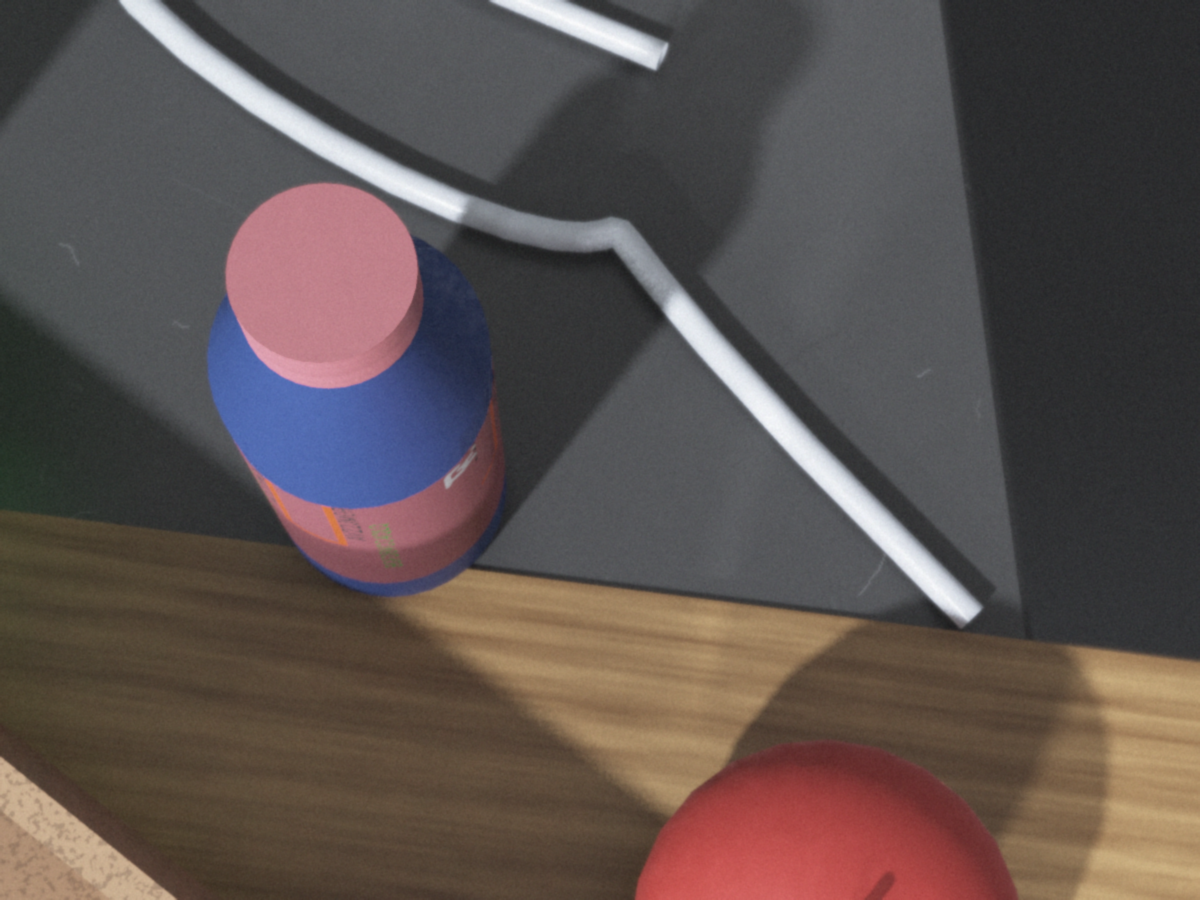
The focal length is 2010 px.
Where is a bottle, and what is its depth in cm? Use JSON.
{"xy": [360, 390], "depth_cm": 32.8}
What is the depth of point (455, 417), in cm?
34.6
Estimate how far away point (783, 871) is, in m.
0.355
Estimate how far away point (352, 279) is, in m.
0.314
